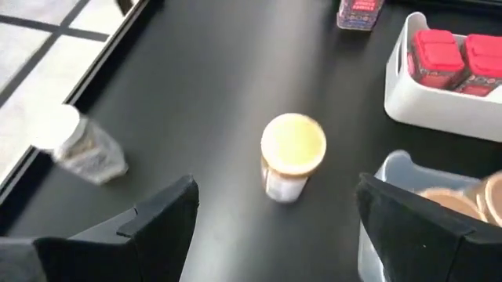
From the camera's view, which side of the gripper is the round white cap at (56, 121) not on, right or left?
right
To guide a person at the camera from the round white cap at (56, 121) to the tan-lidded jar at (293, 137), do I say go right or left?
right
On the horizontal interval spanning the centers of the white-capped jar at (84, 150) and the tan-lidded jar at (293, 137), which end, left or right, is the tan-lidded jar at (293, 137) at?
right
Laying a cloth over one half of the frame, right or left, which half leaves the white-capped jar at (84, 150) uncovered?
right
